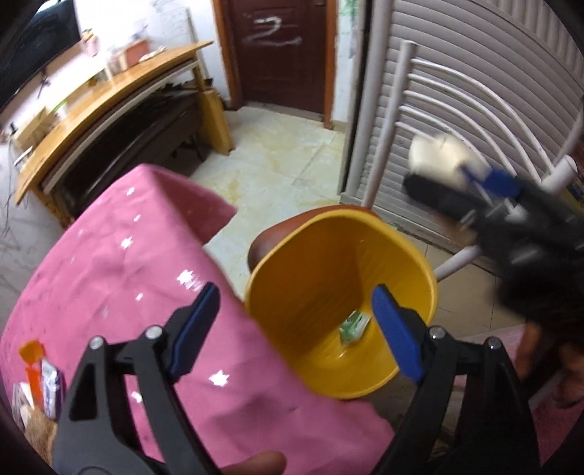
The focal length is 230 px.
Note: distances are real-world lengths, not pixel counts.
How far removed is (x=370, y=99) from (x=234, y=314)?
2.364 ft

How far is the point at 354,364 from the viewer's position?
370mm

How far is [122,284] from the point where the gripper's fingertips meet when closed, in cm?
14.9

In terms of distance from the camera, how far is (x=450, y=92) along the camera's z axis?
25.9 cm

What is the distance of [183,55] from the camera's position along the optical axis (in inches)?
27.93

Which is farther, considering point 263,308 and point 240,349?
point 263,308

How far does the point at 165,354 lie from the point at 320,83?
1.581m

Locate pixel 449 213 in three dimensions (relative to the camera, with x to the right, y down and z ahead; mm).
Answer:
(67, -7, 81)

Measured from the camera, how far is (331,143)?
139.0cm

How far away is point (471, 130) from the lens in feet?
1.544

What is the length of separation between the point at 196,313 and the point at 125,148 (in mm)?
1046

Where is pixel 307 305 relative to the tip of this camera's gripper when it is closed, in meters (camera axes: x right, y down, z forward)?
(0.024, 0.116, 0.305)

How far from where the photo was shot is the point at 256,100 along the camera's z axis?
5.343 ft

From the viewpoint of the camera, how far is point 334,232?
1.092 feet

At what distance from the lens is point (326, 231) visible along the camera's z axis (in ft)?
1.068

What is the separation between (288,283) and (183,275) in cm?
23.7

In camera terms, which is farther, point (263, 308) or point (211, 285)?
point (263, 308)

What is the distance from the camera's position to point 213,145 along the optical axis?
4.331 ft

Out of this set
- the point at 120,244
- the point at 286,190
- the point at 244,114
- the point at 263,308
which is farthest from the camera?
the point at 244,114

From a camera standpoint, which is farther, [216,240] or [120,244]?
[216,240]

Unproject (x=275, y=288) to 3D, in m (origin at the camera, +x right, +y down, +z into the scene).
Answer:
(-0.030, 0.088, 0.334)

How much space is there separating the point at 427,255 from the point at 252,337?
1044 mm

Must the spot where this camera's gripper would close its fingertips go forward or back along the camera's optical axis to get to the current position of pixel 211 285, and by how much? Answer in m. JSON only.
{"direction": "back", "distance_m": 0.029}

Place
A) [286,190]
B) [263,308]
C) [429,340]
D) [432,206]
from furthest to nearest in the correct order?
1. [286,190]
2. [263,308]
3. [432,206]
4. [429,340]

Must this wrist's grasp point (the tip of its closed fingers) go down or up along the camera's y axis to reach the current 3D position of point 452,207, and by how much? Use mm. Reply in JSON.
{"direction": "up", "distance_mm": 45}

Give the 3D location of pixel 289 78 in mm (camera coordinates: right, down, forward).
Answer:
(-39, -1070, 1325)

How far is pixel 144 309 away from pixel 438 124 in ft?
1.578
